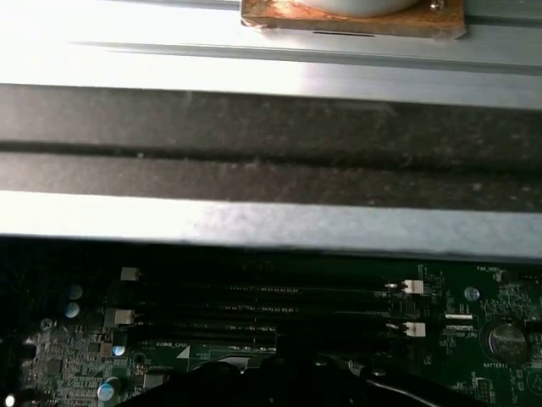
(1) Work out which of pixel (428, 45) and pixel (63, 310) is closer to the camera.
Solution: Pixel (63, 310).
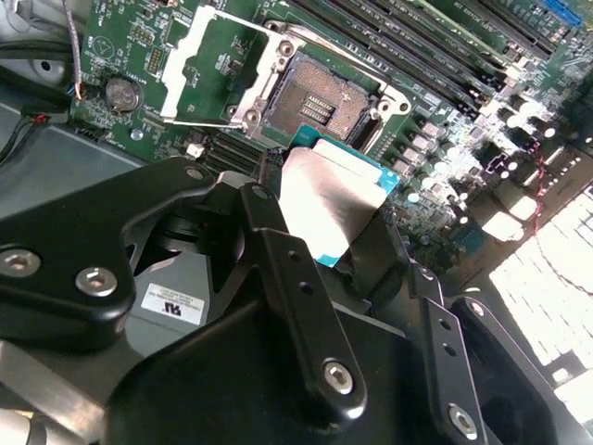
(2) Work out which of pixel (553, 244) and pixel (294, 171) is closer to the camera.
Solution: Pixel (294, 171).
